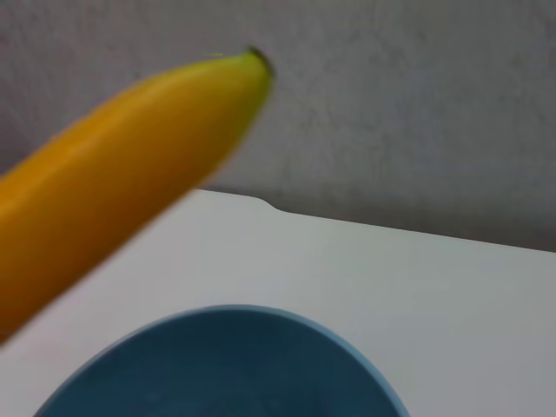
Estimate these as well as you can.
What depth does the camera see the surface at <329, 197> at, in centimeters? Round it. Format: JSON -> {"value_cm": 61}
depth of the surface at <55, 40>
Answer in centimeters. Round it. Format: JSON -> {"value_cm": 68}
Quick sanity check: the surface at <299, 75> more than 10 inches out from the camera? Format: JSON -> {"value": true}
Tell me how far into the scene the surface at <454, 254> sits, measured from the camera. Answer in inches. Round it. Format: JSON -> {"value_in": 20}
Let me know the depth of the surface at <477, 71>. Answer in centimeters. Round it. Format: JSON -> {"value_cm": 48}
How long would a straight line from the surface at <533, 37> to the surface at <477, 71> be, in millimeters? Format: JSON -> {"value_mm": 52}
